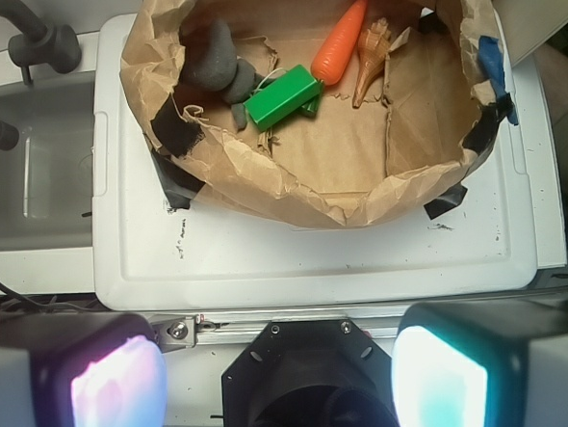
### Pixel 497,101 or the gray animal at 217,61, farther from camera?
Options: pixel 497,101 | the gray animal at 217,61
the gray animal at 217,61

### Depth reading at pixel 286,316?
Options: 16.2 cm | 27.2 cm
27.2 cm

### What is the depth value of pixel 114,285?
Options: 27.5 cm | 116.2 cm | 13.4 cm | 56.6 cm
27.5 cm

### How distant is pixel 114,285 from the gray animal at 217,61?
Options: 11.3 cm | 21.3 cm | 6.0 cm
21.3 cm

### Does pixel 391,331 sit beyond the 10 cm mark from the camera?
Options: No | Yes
Yes

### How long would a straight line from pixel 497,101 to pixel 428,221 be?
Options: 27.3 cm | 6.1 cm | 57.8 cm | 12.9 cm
12.9 cm

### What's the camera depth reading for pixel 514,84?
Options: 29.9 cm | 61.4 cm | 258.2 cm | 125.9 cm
29.9 cm

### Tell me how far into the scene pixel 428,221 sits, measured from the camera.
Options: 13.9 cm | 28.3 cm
28.3 cm

